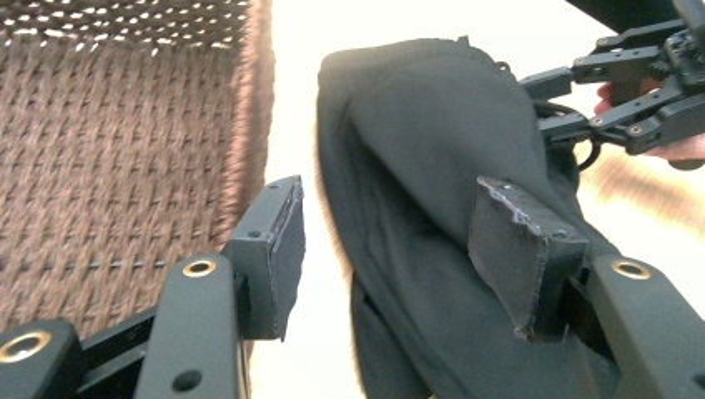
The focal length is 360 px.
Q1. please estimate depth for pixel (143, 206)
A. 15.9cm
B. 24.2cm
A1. B

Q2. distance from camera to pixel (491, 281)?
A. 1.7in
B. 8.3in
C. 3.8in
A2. C

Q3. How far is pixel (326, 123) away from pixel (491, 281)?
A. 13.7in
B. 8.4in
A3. B

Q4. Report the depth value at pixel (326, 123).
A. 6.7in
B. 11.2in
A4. B

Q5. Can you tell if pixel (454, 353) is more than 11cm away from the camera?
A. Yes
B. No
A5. A

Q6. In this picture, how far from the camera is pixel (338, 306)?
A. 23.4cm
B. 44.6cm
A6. A

